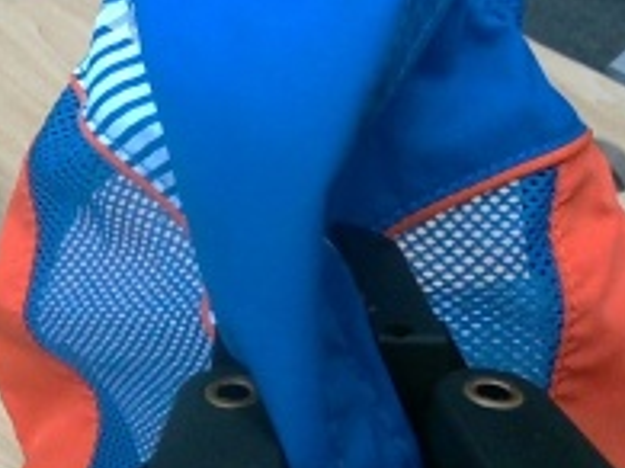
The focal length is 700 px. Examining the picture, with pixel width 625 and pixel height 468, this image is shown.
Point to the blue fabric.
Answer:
(296, 158)

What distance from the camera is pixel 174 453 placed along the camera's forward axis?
64mm

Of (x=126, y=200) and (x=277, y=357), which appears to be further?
(x=126, y=200)

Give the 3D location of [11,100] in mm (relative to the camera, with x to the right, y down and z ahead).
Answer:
(-205, -91, 460)

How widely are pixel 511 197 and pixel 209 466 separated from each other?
7.5 cm

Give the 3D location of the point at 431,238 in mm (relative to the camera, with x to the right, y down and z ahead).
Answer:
(20, 1, 120)

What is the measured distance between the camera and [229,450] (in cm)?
6.5

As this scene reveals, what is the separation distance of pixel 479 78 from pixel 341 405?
71 mm

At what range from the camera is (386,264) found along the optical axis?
0.10 meters

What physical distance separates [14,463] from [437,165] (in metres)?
0.28

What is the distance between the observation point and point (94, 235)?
116 mm

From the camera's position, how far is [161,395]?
4.27 inches

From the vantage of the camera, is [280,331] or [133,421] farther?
[133,421]

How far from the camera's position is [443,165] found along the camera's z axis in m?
0.12

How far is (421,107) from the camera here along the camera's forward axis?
120 mm

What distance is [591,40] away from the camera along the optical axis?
5.193ft

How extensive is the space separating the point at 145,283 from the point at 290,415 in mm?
48
